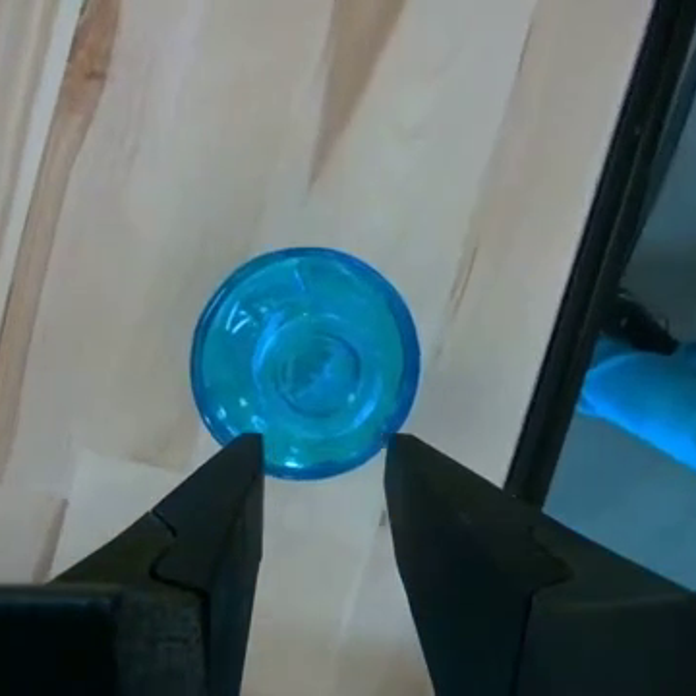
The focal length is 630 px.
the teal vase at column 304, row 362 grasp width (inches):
2.6
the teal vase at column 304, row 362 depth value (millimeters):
168
